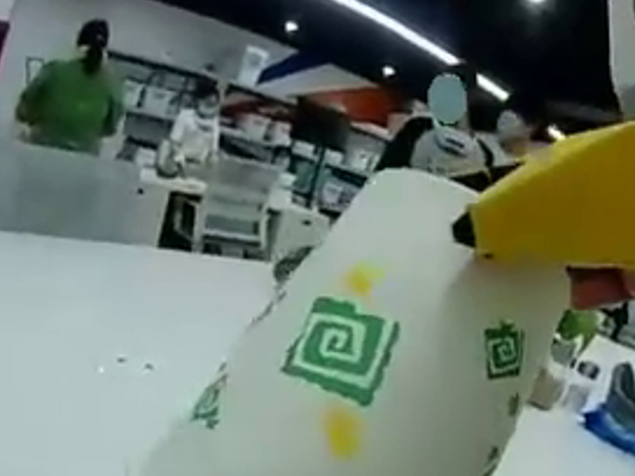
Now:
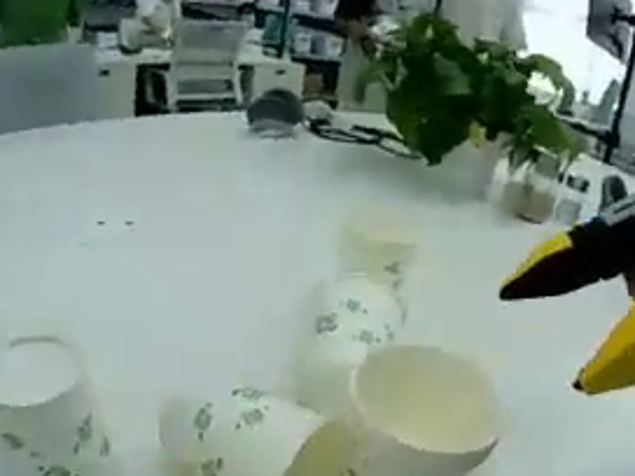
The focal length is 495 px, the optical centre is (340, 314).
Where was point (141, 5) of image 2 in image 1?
[176, 128]
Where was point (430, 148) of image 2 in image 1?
hidden
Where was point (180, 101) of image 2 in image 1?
[206, 236]
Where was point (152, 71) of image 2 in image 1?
[184, 200]
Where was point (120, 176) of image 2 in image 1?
[145, 312]
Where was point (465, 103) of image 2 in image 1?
hidden
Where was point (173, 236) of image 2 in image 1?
[192, 391]
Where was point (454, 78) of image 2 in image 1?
hidden
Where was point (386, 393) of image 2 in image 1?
out of view
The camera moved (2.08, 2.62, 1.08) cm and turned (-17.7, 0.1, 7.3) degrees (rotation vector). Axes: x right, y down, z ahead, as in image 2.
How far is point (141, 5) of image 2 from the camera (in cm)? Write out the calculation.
Same point in image 1: (176, 128)
Lens distortion: too large to triangulate
Estimated depth ≈ 328.1 cm
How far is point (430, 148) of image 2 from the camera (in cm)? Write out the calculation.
Same point in image 1: hidden, so can't triangulate
Estimated depth ≈ 79.4 cm
